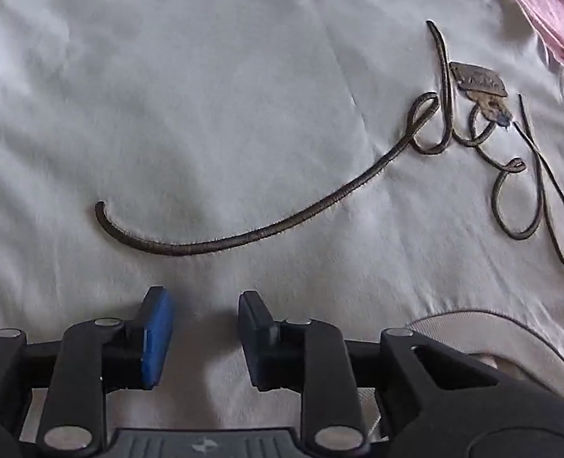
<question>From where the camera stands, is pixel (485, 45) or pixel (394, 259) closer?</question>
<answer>pixel (394, 259)</answer>
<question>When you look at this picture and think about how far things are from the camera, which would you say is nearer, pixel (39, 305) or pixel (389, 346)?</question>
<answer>pixel (389, 346)</answer>
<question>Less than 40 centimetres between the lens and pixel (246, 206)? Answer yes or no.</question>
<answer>yes</answer>
